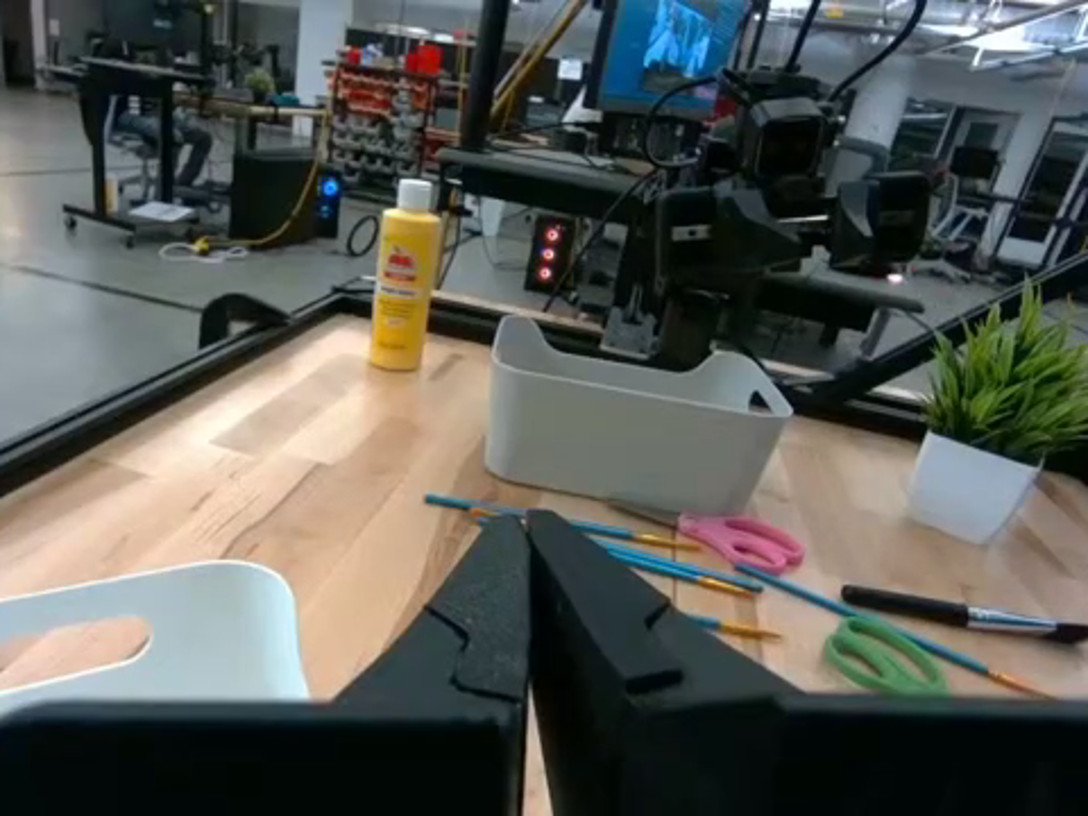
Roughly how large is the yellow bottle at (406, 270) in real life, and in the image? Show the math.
Real size ≈ 16.1 cm
Endpoints: (397, 367), (416, 180)
Apparent size = sqrt((416 - 397)^2 + (367 - 180)^2) = 188 px
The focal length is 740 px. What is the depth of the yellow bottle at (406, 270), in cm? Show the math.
Depth = focal length * real size / apparent size = 740 * 16.1 / 188 = 63.4 cm
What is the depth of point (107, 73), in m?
3.708
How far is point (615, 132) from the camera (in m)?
1.338
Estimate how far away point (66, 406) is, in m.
2.381
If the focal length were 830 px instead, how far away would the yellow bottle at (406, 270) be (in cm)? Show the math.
Depth = focal length * real size / apparent size = 830 * 16.1 / 188 = 71.1 cm
